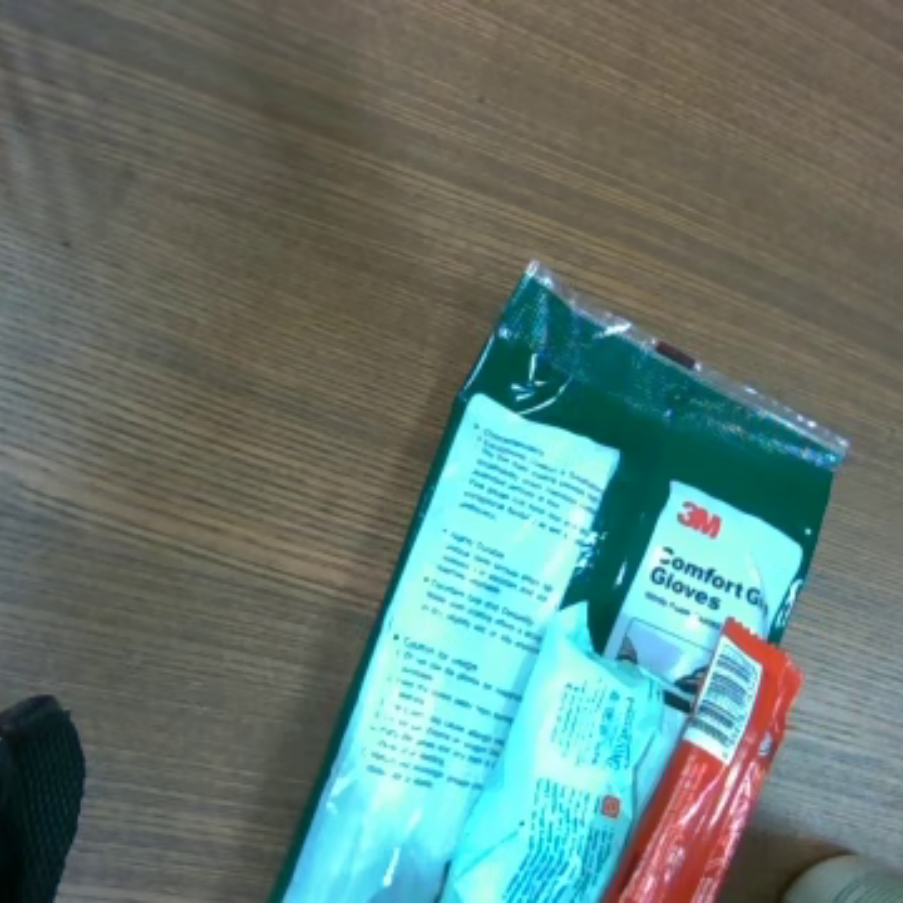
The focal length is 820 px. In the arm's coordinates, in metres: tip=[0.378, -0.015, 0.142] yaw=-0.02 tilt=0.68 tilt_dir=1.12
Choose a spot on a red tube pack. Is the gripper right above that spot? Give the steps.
Red tube pack: pixel (696, 816)
Where the gripper would land: (336, 643)
Gap right in the image: about 0.090 m
Gap up in the image: about -0.043 m
Image right, in the arm's axes = (cos(yaw), sin(yaw)) = (cos(-0.02), sin(-0.02)) = (1.000, -0.020)
Image up, in the arm's axes = (-sin(yaw), cos(yaw)) = (0.020, 1.000)
Move = gap right * image right + gap up * image up = 0.090 * (1.000, -0.020) + (-0.043) * (0.020, 1.000) = (0.089, -0.045) m
Goal = tip + move = (0.378, -0.015) + (0.089, -0.045) = (0.467, -0.060) m
Length of the move = sqrt(0.089^2 + (-0.045)^2) = 0.100 m
Lined up (within 0.02 m)? 0.100 >= 0.02, so no
